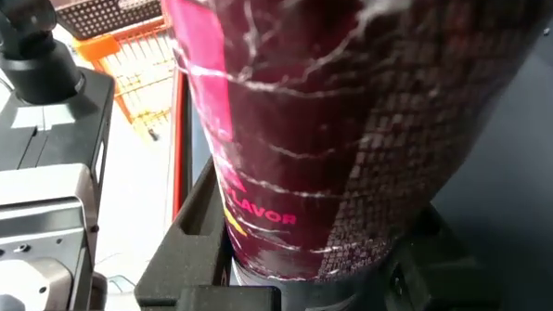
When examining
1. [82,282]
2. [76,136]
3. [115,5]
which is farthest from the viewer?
[115,5]

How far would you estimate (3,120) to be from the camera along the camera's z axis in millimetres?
436

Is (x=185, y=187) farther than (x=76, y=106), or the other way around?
(x=76, y=106)

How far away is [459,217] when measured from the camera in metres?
0.185

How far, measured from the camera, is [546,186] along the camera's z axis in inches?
7.50

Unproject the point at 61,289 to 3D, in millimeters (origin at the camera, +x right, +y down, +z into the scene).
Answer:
(-212, 132, 300)

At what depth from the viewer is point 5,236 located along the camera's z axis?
14.03 inches

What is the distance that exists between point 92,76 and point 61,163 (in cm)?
18.5

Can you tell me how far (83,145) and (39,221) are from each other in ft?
0.365

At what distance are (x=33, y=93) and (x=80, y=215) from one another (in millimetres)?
207

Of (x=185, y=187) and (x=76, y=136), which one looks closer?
(x=185, y=187)

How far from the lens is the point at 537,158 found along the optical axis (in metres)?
0.203

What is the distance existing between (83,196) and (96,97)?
18.8 centimetres

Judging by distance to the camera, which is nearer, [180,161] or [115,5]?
[180,161]

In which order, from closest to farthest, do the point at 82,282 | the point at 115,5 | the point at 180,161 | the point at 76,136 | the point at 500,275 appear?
the point at 500,275, the point at 180,161, the point at 82,282, the point at 76,136, the point at 115,5

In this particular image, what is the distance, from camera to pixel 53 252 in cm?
35.1

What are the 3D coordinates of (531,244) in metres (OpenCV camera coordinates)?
(0.144, 0.051, 0.171)

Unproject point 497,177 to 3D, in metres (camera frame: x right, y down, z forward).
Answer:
(0.146, 0.015, 0.198)

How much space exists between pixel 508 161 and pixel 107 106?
1.709 feet

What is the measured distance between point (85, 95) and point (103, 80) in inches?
1.99

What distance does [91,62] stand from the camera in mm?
668

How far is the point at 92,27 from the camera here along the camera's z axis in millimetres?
612

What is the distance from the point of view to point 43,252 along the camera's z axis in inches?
13.81
